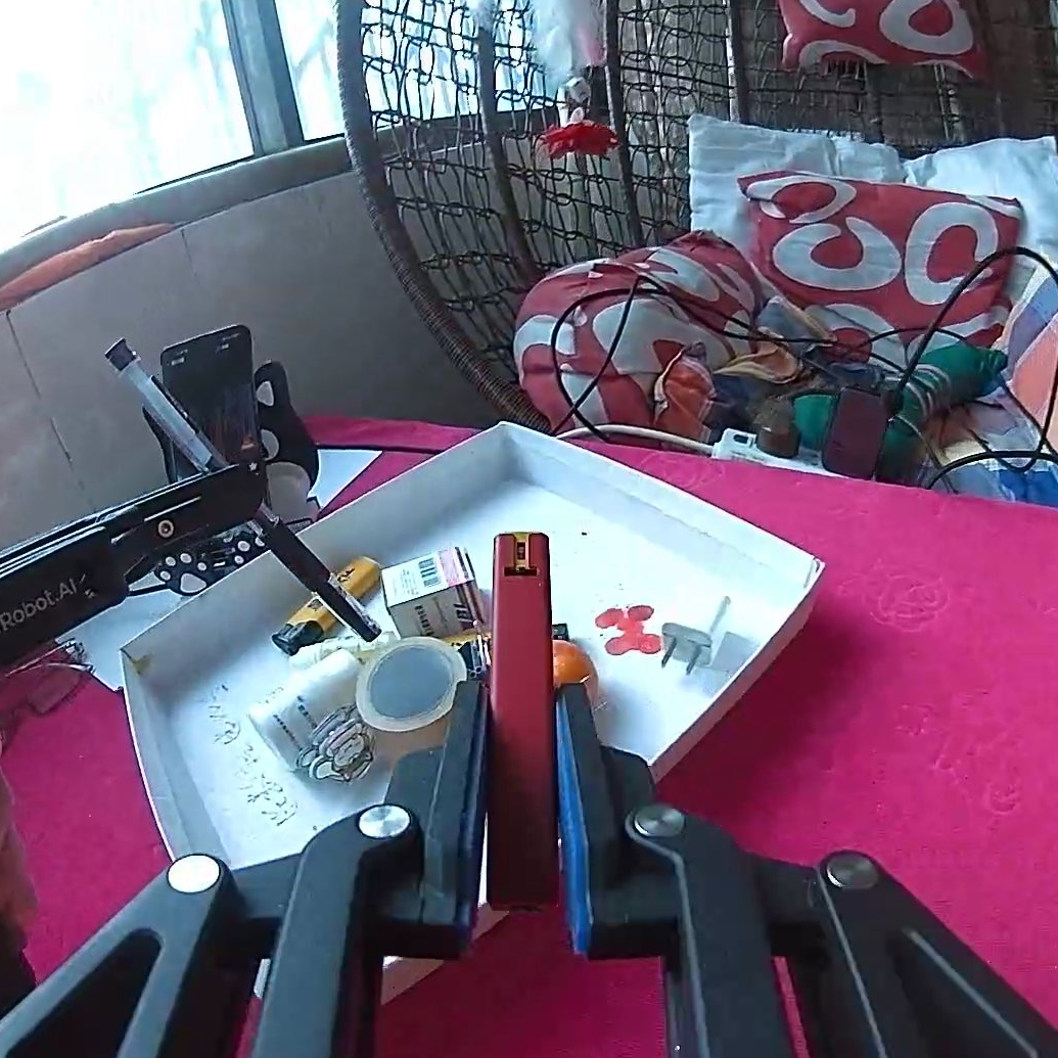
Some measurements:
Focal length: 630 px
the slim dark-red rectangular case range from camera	10.8 centimeters
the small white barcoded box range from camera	32.1 centimeters
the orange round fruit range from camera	26.9 centimeters
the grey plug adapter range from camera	28.5 centimeters
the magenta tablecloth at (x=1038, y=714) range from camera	21.3 centimeters
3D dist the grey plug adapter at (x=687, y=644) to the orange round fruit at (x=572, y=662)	5.7 centimeters
